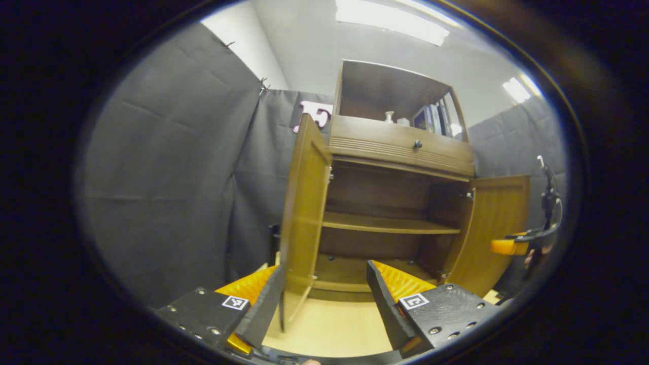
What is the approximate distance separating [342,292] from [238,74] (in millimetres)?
1739

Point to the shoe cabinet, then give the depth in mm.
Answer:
(400, 146), 401 mm

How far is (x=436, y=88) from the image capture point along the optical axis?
20.89 inches

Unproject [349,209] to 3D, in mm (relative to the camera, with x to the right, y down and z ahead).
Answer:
(122, 132, 745)

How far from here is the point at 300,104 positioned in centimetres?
106.0

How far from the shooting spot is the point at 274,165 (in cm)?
99.0

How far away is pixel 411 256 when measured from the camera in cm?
72.0

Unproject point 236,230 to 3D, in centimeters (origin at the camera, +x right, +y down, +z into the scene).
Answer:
(-58.0, 35.2, 92.7)

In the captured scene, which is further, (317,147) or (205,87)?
(205,87)

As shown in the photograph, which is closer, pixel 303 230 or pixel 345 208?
pixel 303 230

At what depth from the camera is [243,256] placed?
90.6cm

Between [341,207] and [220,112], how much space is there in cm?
109.0

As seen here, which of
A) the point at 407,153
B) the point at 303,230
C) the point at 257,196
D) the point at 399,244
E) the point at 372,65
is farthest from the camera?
the point at 257,196

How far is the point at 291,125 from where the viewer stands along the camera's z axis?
104.2cm

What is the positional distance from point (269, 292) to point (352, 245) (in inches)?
29.01

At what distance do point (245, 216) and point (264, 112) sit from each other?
85.2 cm

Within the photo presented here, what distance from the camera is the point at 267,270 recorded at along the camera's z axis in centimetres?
12.6

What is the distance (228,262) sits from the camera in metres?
0.881
